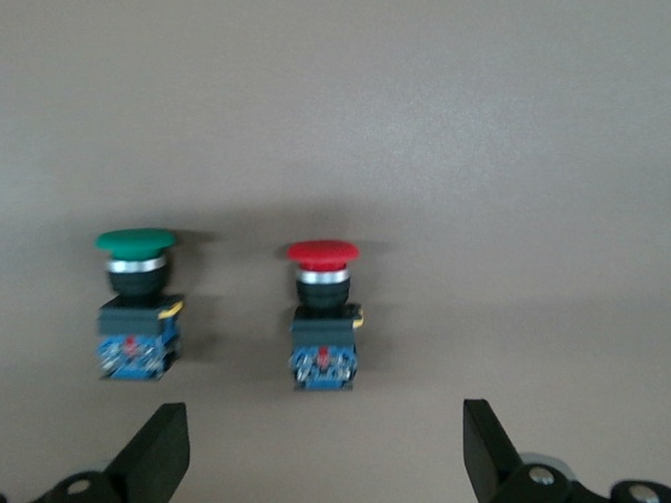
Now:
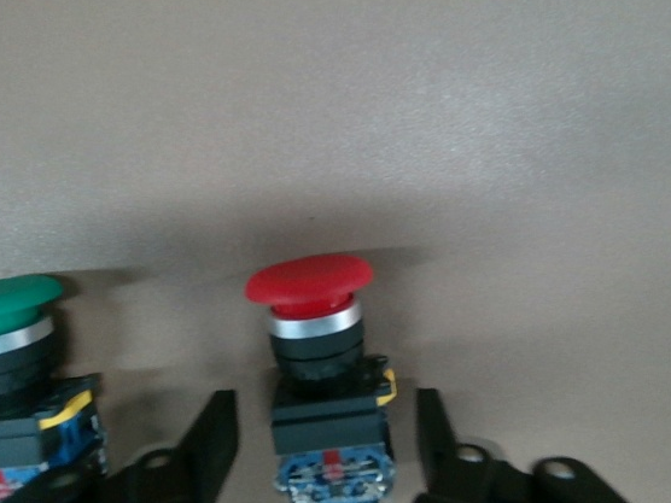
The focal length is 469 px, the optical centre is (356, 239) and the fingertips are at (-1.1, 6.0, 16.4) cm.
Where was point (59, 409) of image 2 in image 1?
[169, 308]
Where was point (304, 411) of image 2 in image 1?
[311, 324]
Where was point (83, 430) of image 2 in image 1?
[172, 327]
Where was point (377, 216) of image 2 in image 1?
[365, 221]
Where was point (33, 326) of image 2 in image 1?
[156, 259]
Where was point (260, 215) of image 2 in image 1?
[296, 211]
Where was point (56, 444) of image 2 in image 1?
[163, 329]
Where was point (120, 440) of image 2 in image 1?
[190, 337]
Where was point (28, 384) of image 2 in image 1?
[151, 292]
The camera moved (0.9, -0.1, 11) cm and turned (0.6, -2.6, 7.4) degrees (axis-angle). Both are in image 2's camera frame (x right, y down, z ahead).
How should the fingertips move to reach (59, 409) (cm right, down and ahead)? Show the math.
Same point in image 1: (169, 308)
Lens distortion: small
Corrected for the turn = (169, 308) rotated by (-0.6, 2.6, -7.4) degrees = (203, 334)
Disparity in x = 203 − 59 = 144 px
Pixels from centre = 203 − 356 = -153 px
Depth = (focal length × move right − pixels from centre × move ahead) / disparity = (469 × 0.9 − (-153) × 11) / 144 = (422.1 − (-1683)) / 144 = 2105.1 / 144 = 14.6 cm
Right of the camera ≈ -9.4 cm
Down from the camera ≈ 5.4 cm
From the fingertips = (right, down, depth) − fingertips = (-9.4, 5.4, 14.6) − (-1.1, 6.0, 16.4) = (-8.3, -0.6, -1.8) cm
Would the fingertips close on that exact spot? no
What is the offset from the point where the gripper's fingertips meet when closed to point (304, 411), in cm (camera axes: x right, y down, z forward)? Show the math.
Same point in image 1: (311, 324)
Lens distortion: small
Corrected for the turn = (311, 324) rotated by (-0.6, 2.6, -7.4) degrees = (344, 333)
Disparity in y = 333 − 411 = -78 px
Pixels from centre = 333 − 239 = 94 px
Depth = (focal length × move down − pixels from centre × move ahead) / disparity = (469 × (-0.1) − 94 × 11) / (-78) = (-46.9 − 1034) / (-78) = -1080.9 / (-78) = 13.9 cm
Right of the camera = (x − centre x) × depth / focal length = (304 − 356) × 13.9 / 469 = -1.5 cm
Down from the camera = (y − centre y) × depth / focal length = (411 − 239) × 13.9 / 469 = 5.1 cm
From the fingertips = (right, down, depth) − fingertips = (-1.5, 5.1, 13.9) − (-1.1, 6.0, 16.4) = (-0.4, -0.9, -2.5) cm
Would the fingertips close on that exact spot? maybe
